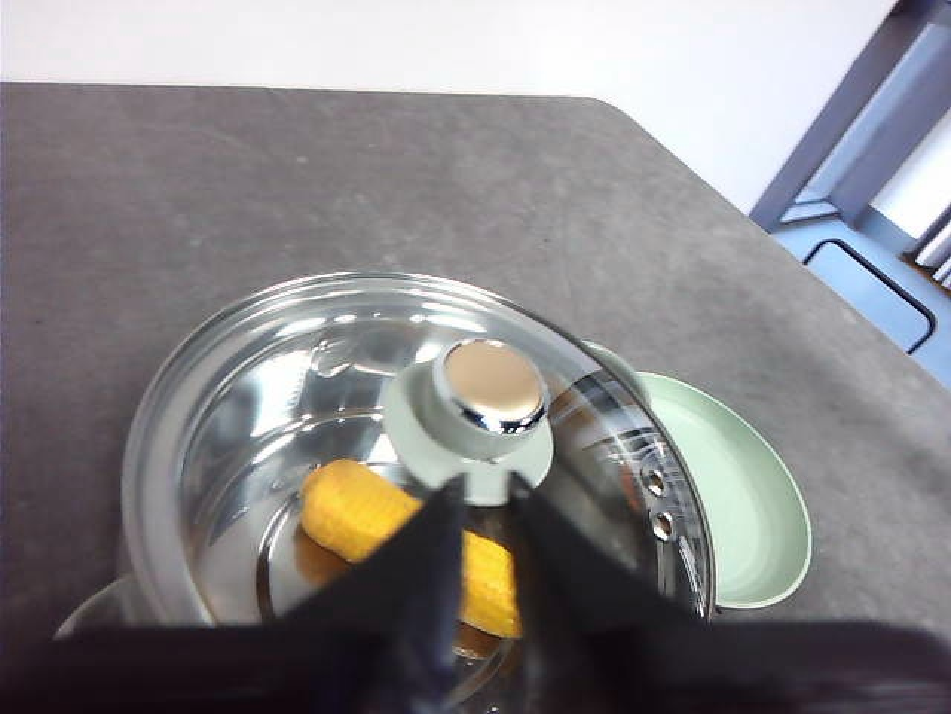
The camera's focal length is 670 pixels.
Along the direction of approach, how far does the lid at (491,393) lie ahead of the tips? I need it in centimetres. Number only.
11.2
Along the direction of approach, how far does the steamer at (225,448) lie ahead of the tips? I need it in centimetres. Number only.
15.4
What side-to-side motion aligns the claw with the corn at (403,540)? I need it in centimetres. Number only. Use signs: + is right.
-1.2
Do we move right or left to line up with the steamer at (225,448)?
left
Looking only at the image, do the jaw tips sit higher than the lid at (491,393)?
no
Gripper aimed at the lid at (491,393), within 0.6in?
no
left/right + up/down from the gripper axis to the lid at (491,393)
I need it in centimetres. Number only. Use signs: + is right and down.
(0.2, 2.7)
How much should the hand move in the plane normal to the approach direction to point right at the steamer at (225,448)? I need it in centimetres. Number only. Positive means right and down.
(-11.6, 7.2)
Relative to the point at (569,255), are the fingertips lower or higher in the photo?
lower
